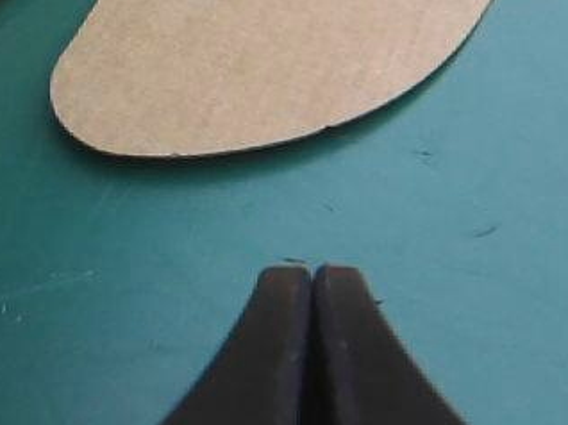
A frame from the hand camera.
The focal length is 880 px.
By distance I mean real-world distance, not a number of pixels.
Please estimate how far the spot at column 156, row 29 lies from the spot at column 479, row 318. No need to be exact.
10 centimeters
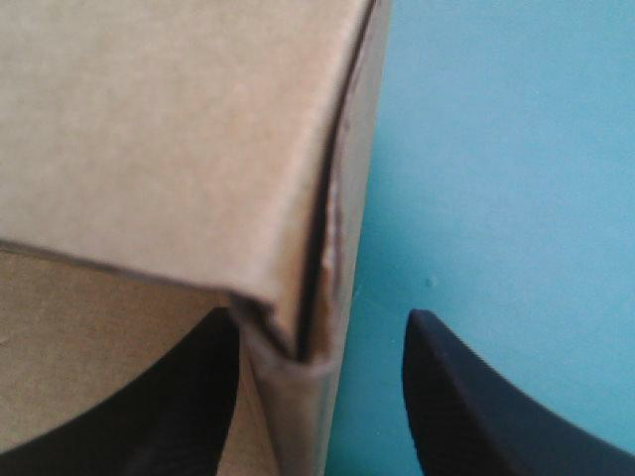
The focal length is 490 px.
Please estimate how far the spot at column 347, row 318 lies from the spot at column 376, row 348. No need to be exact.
2 centimeters
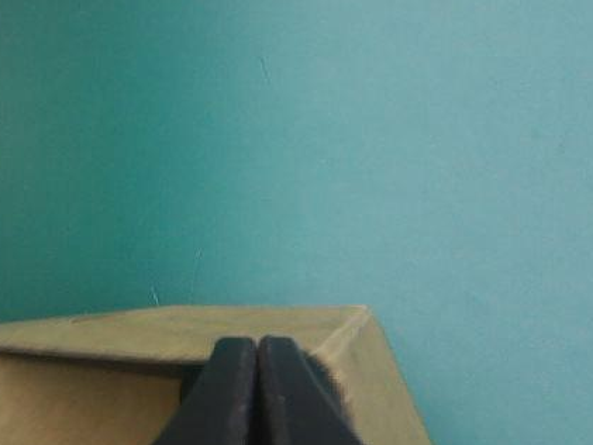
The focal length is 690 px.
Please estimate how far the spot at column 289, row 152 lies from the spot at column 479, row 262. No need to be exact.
12 centimeters
